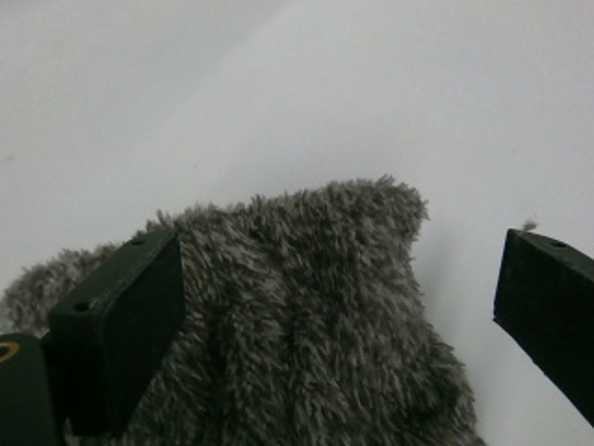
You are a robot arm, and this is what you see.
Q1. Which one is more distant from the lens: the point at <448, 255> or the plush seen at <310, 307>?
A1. It's the point at <448, 255>.

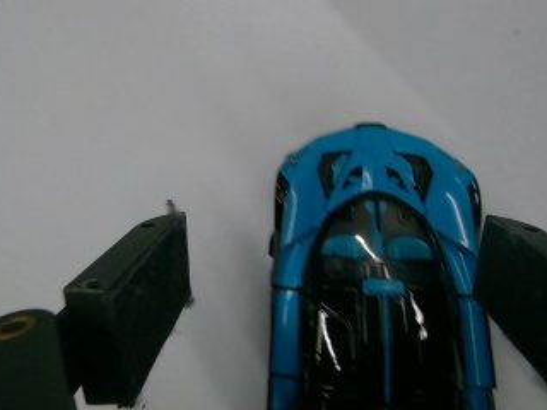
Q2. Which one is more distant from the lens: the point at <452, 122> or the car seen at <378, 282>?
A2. It's the point at <452, 122>.

